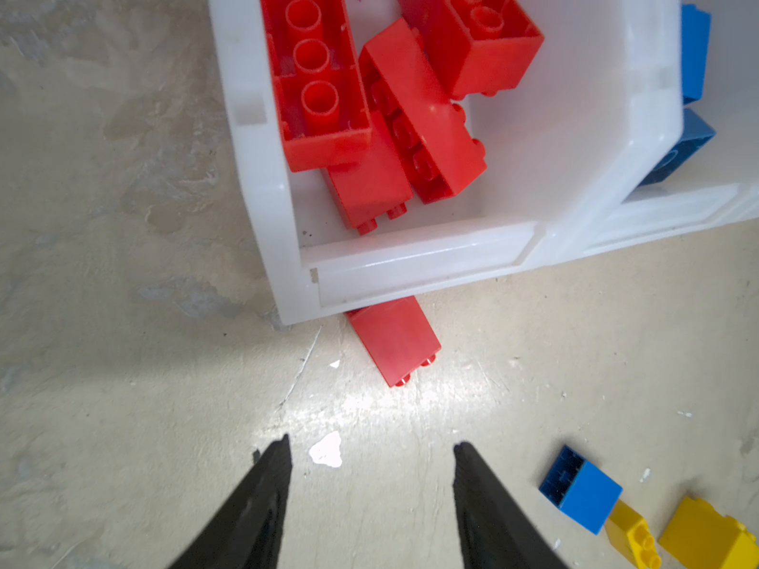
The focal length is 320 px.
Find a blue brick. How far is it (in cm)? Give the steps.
Location: (579, 487)
Opposite edges: (564, 512), (597, 467)
Span in the image = √((597 − 564)² + (512 − 467)²) = 56 px
True span ≈ 3.1 cm
Distance = focal length × true span ÷ span in the image = 320 × 3.1 ÷ 56 = 17.7 cm
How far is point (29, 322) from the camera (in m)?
0.128
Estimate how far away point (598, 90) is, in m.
0.102
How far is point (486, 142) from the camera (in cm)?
16.0
